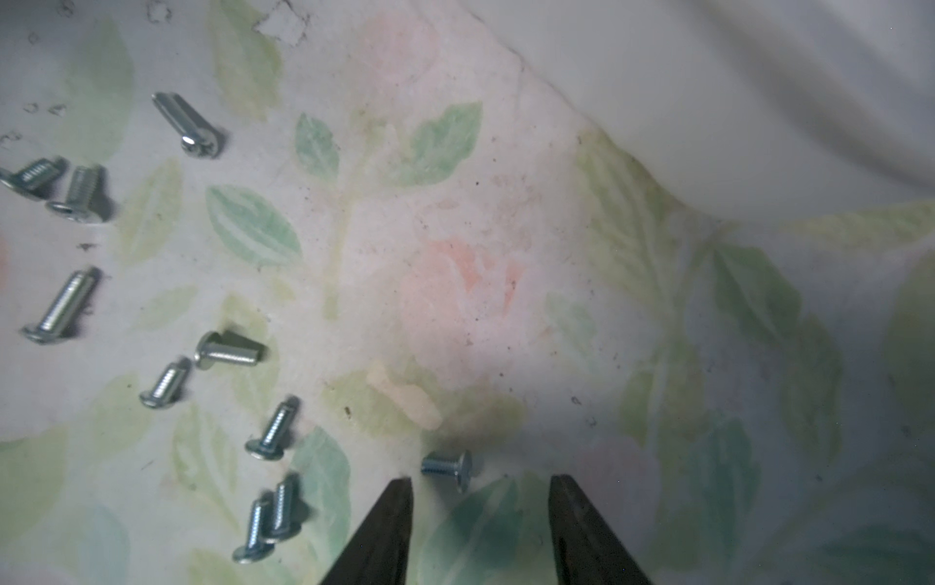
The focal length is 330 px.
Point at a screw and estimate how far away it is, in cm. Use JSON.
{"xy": [436, 466], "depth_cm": 10.9}
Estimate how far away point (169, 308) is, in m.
0.11
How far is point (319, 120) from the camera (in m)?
0.11
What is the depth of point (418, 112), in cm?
11.0
